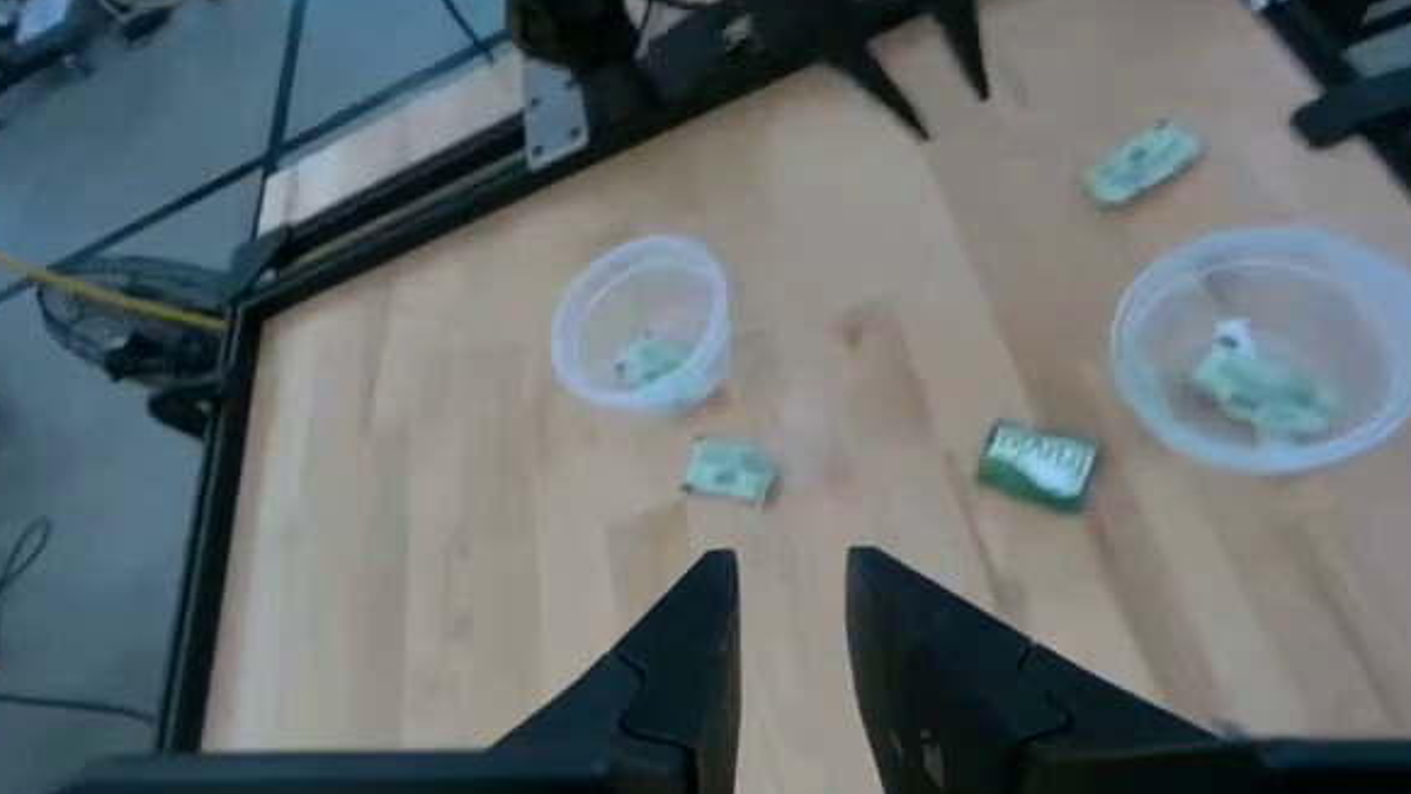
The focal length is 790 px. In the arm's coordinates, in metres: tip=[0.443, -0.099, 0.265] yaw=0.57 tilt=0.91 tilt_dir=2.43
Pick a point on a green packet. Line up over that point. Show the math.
Green packet: at (1038, 464)
Spot straight below the gripper: (960, 772)
Gap right in the picture ≈ 0.055 m
Gap up in the picture ≈ 0.127 m
Picture right, in the arm's axes = (cos(yaw), sin(yaw)) = (cos(0.57), sin(0.57)) = (0.842, 0.540)
Picture up, in the arm's axes = (-sin(yaw), cos(yaw)) = (-0.540, 0.842)
Move = gap right × picture right + gap up × picture up = 0.055 × (0.842, 0.540) + 0.127 × (-0.540, 0.842) = (-0.022, 0.137) m
Goal = tip + move = (0.443, -0.099) + (-0.022, 0.137) = (0.421, 0.038) m
Distance to move = √((-0.022)² + 0.137²) = 0.139 m
Lined up before the move (within 0.02 m)? 0.139 ≥ 0.02, so no
